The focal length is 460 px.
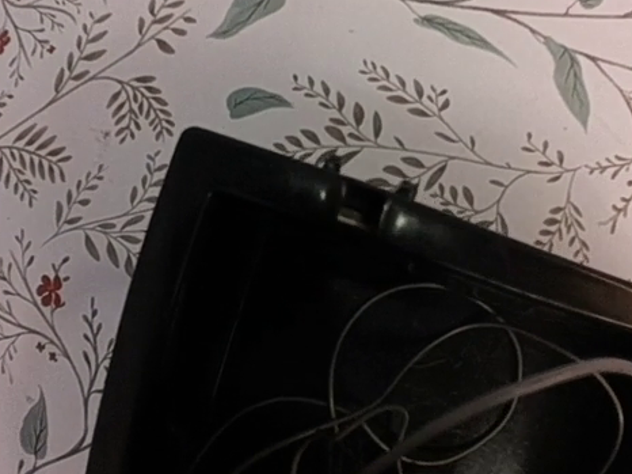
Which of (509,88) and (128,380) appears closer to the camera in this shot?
(128,380)

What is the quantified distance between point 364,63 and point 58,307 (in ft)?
0.48

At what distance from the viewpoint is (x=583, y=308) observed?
0.253 feet

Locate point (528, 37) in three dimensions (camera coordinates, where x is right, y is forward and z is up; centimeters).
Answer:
(8.4, 15.8, 7.9)

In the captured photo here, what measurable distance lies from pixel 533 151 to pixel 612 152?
0.122 ft

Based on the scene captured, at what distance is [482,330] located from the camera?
15.0 cm

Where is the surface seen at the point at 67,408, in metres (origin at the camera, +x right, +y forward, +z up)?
(-0.099, 0.157, -0.067)

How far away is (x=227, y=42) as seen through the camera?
160 millimetres

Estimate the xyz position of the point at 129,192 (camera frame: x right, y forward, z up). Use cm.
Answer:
(-6.8, 15.9, 1.6)

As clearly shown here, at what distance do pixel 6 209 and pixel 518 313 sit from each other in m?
0.20

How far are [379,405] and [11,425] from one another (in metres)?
0.15

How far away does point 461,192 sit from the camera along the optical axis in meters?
0.16

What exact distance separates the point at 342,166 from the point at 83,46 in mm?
117

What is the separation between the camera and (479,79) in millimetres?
158

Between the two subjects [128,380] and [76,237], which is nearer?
[128,380]

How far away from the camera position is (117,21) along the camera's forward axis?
0.530 ft

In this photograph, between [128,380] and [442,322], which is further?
[442,322]

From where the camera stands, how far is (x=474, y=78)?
0.519 ft

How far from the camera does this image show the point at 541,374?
0.14m

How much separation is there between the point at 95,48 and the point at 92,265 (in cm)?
8.6

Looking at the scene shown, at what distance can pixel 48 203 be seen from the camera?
0.524 feet
